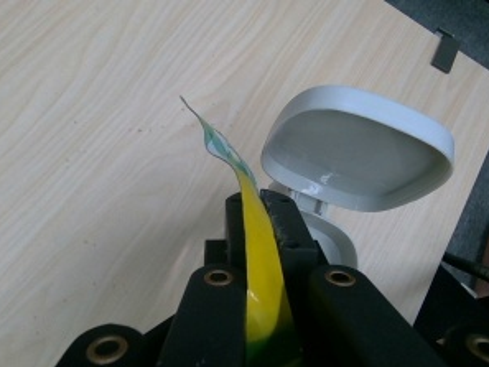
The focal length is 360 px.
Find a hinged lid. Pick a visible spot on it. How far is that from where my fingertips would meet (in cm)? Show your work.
Where the fingertips would meet: pixel (258, 218), depth ≈ 11.2 cm
Hinged lid: pixel (358, 152), depth ≈ 15.7 cm
Ahead = object depth - fingertip depth = 15.7 - 11.2 = 4.5 cm
Right of the fingertips ≈ 4.8 cm
Down from the fingertips ≈ -2.6 cm
Distance = √(ahead² + right² + down²) = √(4.5² + 4.8² + (-2.6)²) = 7.1 cm
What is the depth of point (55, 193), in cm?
27.7
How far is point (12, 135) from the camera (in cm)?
28.5
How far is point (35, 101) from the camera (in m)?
0.296
